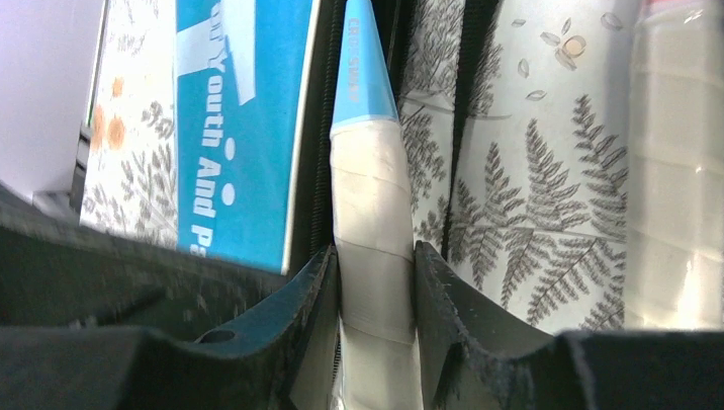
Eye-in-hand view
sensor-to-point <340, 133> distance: 142 mm.
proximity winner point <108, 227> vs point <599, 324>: Point <599, 324>.
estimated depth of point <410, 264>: 136 mm.
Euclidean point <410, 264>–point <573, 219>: 71 mm.
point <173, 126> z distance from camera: 317 mm.
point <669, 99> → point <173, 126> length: 299 mm.
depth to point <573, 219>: 161 mm.
